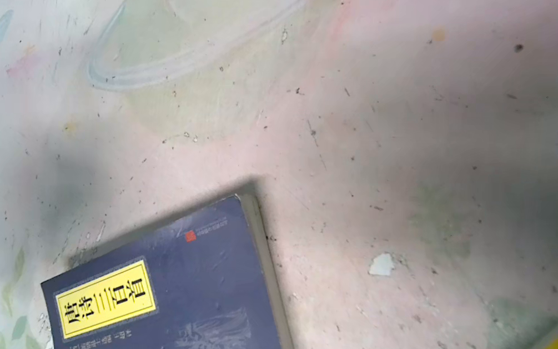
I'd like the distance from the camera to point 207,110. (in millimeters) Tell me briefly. Somewhere near 252 millimeters.
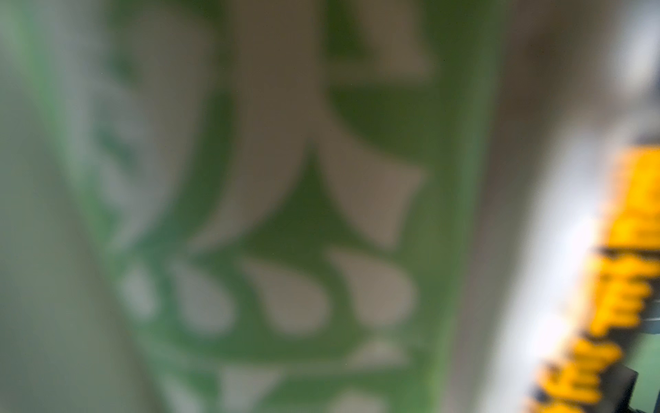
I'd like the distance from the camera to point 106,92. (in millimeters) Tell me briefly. Somewhere near 87 millimeters.
